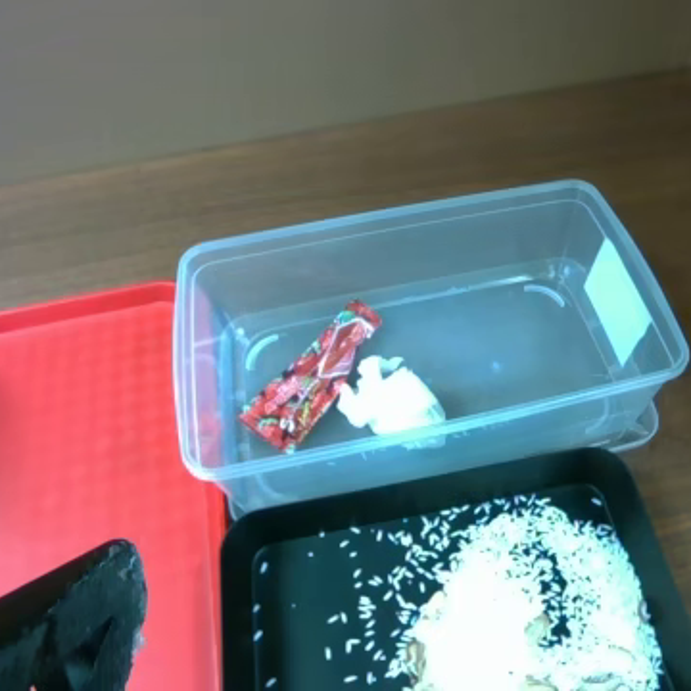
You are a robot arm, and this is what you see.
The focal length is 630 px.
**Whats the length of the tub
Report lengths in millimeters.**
roughly 316 mm

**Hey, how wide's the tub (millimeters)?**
roughly 194 mm

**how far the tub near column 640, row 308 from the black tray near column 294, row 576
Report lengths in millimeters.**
roughly 295 mm

